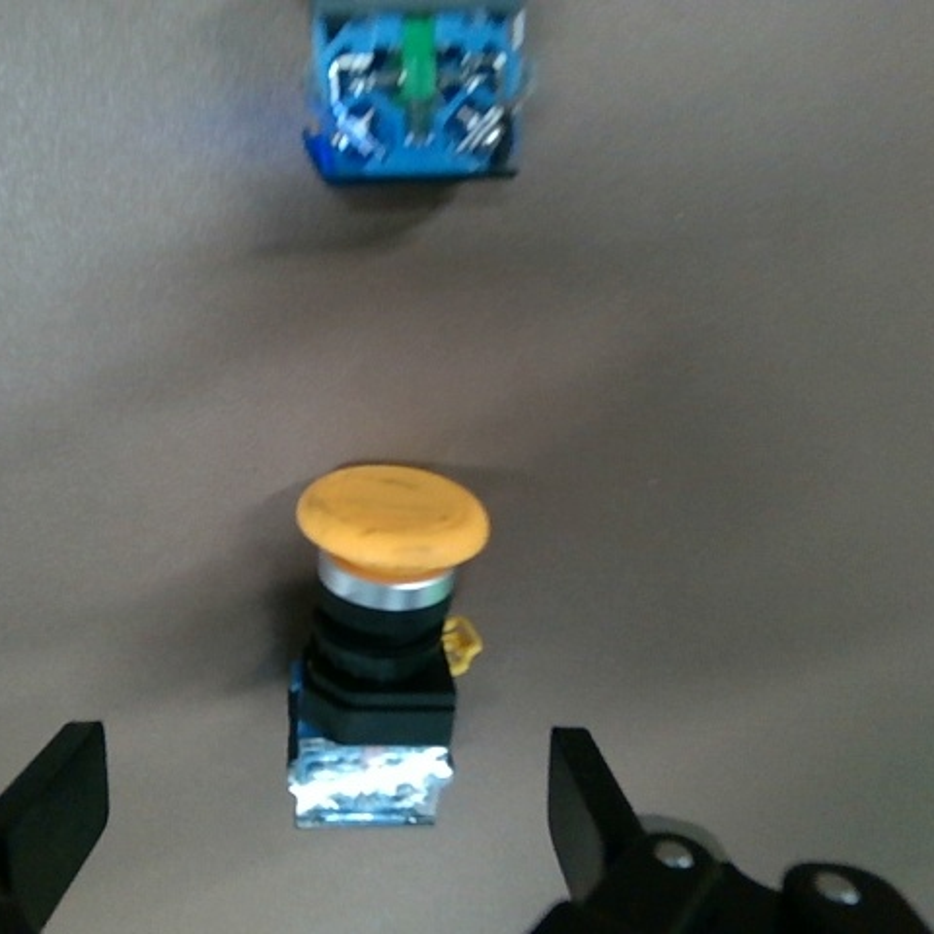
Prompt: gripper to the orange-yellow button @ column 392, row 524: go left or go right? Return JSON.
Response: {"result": "right"}

